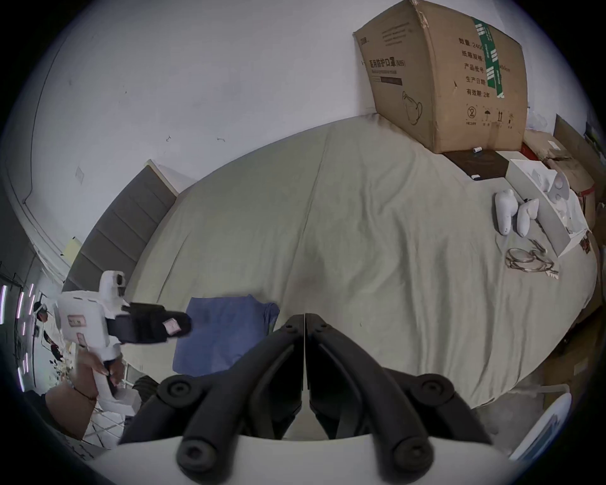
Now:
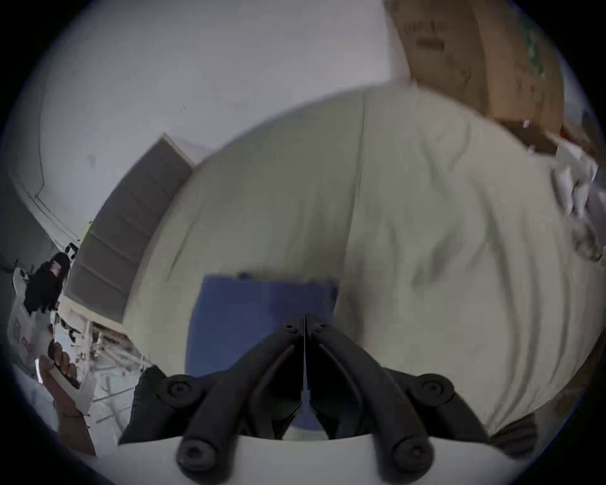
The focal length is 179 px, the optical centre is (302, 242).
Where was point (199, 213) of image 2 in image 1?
[183, 244]
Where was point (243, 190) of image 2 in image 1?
[220, 227]
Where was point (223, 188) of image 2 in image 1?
[204, 223]
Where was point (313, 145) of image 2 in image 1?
[277, 190]
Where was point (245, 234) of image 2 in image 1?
[221, 266]
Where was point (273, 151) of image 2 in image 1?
[246, 192]
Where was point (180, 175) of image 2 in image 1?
[165, 202]
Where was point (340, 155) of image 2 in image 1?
[295, 201]
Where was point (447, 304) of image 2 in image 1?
[358, 317]
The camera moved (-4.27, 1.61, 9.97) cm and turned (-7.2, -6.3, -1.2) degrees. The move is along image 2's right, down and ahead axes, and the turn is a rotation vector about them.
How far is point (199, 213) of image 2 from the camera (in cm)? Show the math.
Same point in image 1: (183, 244)
Lens distortion: too large to triangulate
Depth ≈ 49.7 cm
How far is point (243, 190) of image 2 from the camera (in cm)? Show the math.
Same point in image 1: (220, 227)
Lens distortion: too large to triangulate
Depth ≈ 42.6 cm
